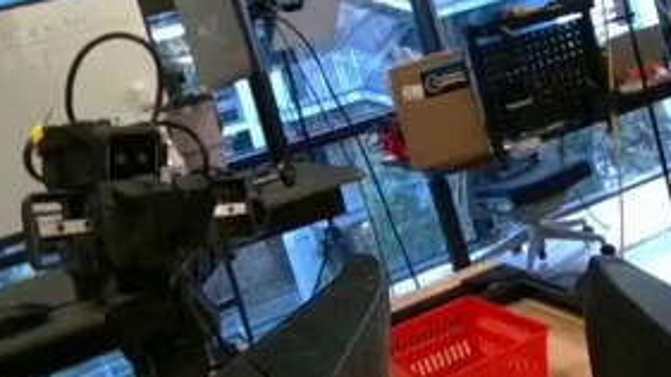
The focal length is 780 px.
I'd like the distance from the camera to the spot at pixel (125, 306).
Approximately 73 cm.

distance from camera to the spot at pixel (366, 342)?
Approximately 8 cm.

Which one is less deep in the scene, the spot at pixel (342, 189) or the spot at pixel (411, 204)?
The spot at pixel (342, 189).

